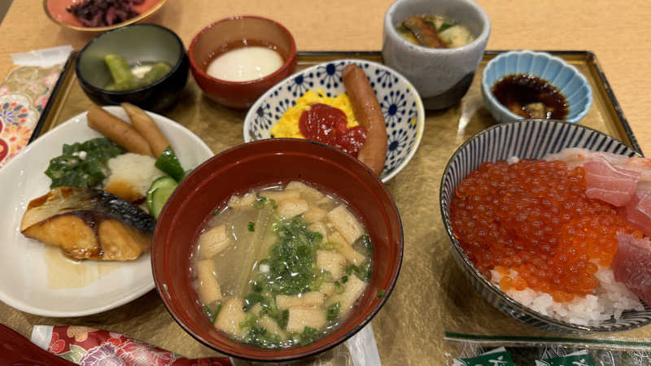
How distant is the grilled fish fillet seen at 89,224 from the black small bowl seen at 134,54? 6.5 inches
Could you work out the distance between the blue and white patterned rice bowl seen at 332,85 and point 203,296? 7.2 inches
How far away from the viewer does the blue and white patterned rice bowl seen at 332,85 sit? 13.2 inches
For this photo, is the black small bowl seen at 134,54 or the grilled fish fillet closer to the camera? the grilled fish fillet
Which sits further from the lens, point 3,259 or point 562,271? point 3,259
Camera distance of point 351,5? 16.6 inches
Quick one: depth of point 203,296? 8.3 inches
